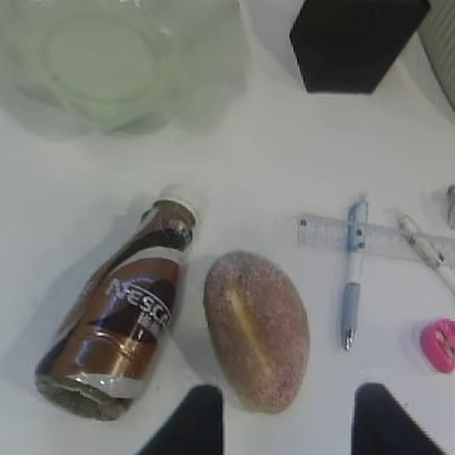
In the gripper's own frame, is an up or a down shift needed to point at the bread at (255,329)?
down
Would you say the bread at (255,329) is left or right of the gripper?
left
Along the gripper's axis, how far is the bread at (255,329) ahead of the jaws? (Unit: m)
0.244 metres
